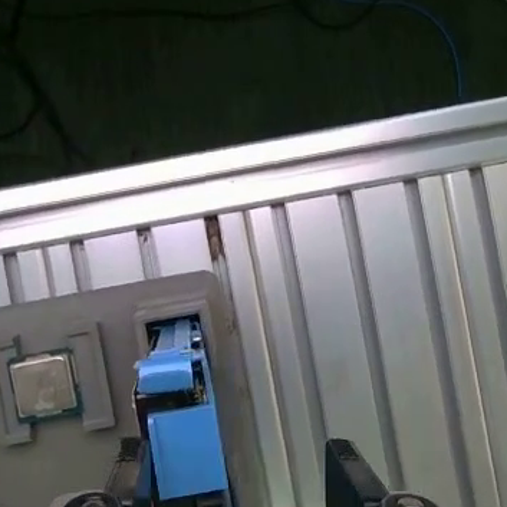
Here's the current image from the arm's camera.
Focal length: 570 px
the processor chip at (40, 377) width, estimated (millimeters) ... 34
